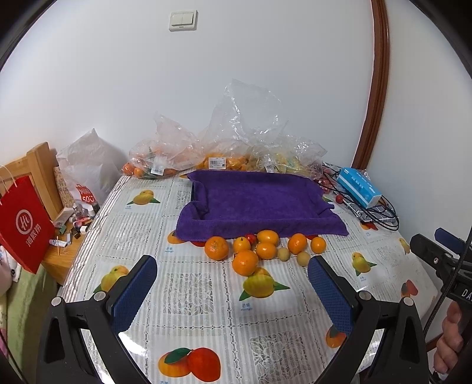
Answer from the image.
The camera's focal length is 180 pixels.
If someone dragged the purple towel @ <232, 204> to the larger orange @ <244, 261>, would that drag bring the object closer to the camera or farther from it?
closer
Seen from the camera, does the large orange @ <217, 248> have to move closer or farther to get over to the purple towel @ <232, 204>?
farther
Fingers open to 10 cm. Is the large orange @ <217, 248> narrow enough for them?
yep
